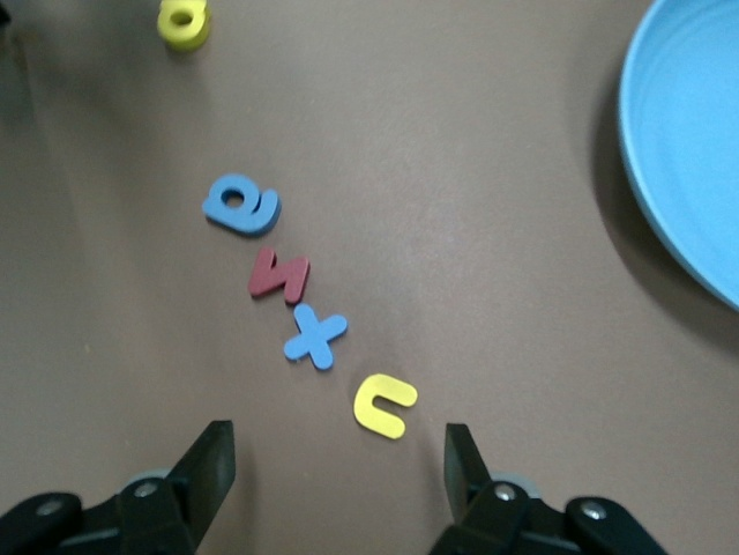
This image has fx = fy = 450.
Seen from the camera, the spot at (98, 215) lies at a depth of 21.5 cm.
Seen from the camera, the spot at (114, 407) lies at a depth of 19.7 cm.
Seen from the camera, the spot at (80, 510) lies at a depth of 10.7 cm.
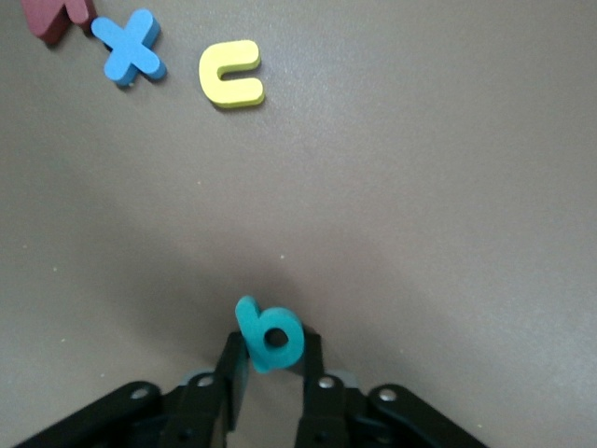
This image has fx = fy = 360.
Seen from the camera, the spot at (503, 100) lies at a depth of 14.8 cm.
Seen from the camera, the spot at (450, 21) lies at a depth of 14.5 cm.
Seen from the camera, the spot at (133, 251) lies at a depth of 15.2 cm.
